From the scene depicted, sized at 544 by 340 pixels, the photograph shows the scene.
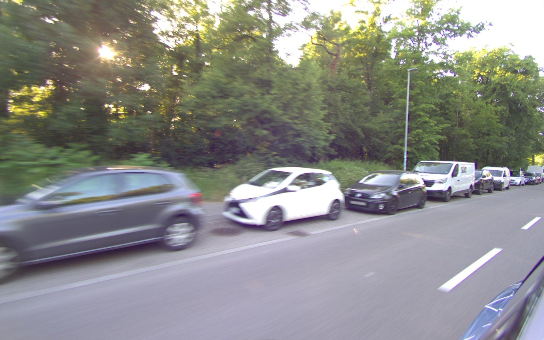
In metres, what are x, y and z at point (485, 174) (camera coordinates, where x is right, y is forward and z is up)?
(14.19, 18.42, -0.52)

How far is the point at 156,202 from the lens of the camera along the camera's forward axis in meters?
4.78

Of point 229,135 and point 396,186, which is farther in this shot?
point 229,135

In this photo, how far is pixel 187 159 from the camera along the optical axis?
19586mm

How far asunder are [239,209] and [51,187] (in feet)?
12.5

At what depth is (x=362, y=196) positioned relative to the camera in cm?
951

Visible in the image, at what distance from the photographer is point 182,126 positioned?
2120 centimetres

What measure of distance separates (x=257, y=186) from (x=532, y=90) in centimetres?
4569

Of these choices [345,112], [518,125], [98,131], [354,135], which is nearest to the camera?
[98,131]

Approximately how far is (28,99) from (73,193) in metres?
7.12

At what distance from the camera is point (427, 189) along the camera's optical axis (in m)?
11.3

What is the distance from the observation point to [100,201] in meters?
4.27

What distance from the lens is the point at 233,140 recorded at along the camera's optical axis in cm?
2145

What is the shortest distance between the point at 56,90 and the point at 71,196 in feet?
23.6

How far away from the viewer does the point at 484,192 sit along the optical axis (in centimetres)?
1822

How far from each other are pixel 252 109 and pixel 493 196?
14633 mm

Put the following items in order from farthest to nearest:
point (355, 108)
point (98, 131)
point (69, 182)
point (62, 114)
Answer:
1. point (355, 108)
2. point (98, 131)
3. point (62, 114)
4. point (69, 182)

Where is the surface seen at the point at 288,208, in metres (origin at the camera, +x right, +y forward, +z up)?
(0.49, 7.06, -1.02)

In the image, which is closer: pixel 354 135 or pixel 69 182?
pixel 69 182

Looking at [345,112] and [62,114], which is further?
[345,112]

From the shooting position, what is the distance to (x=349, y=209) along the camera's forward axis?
10.0 meters

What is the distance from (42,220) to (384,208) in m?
8.93

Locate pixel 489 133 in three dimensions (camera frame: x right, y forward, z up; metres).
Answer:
(27.66, 35.15, 3.96)
